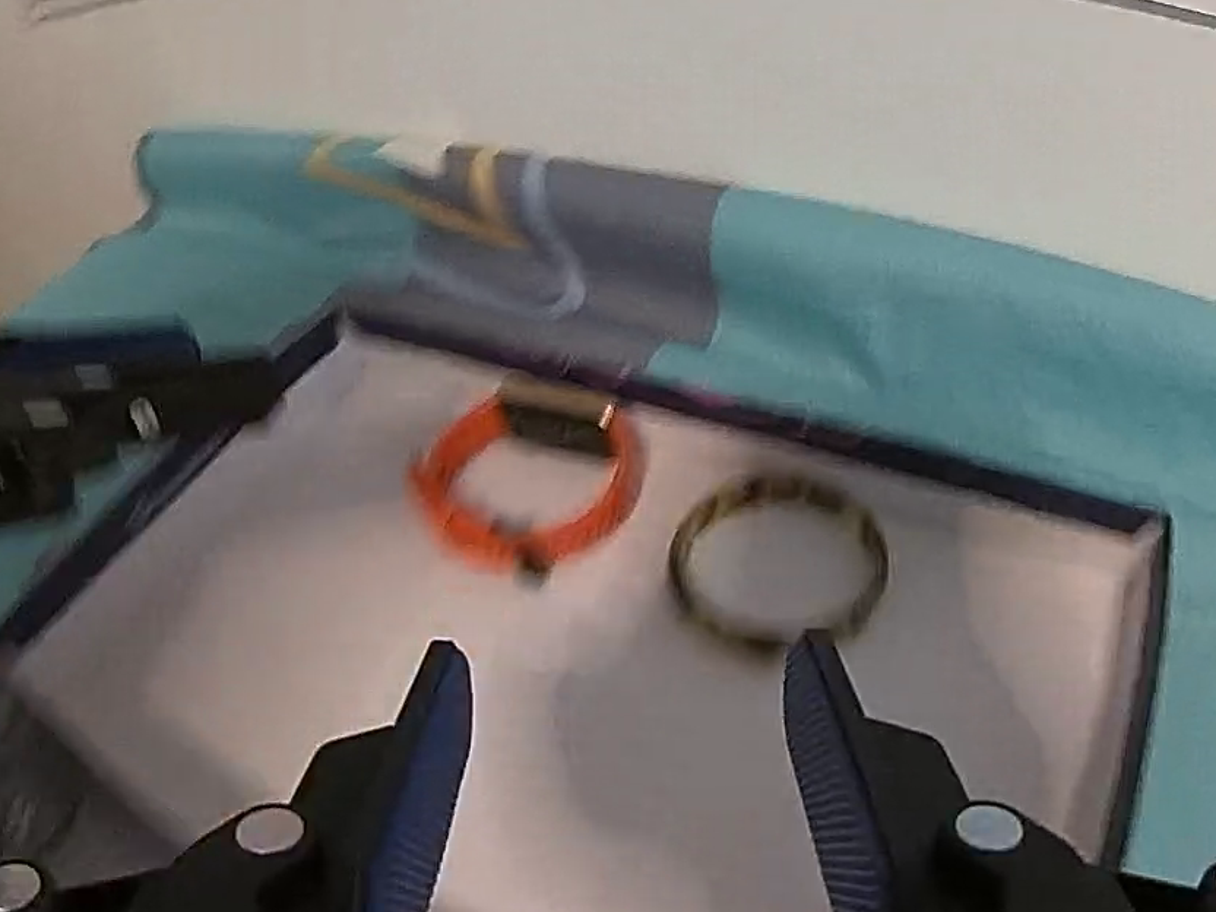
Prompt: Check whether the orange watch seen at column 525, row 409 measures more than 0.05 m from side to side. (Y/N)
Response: Y

